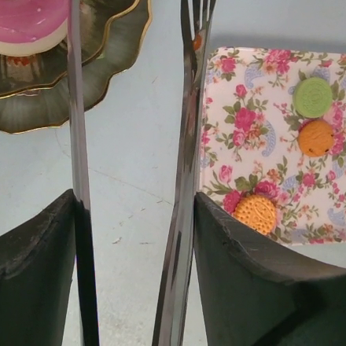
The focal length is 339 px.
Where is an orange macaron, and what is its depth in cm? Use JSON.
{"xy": [316, 136], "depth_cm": 37.9}
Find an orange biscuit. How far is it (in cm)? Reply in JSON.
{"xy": [254, 213], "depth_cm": 37.3}
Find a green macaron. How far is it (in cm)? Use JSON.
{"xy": [312, 96], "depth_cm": 37.3}
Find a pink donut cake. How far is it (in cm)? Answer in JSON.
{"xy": [13, 5], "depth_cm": 17.9}
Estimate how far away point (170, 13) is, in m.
0.345
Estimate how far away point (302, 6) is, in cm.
37.0
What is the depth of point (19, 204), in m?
0.338
